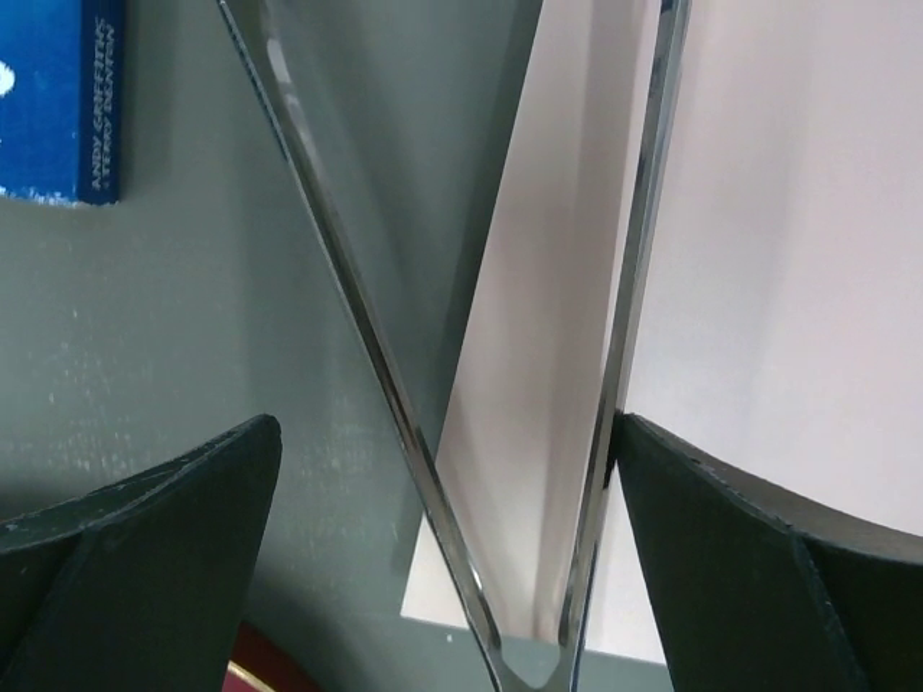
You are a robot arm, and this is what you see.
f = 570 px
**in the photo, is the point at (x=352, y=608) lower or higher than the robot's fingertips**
The point at (x=352, y=608) is lower in the photo.

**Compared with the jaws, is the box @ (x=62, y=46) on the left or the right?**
Going by the photo, left.

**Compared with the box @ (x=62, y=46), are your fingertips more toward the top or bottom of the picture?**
The fingertips are nearer the bottom of the picture than the box @ (x=62, y=46).

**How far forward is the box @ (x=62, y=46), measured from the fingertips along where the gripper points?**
About 2.1 inches, forward only.

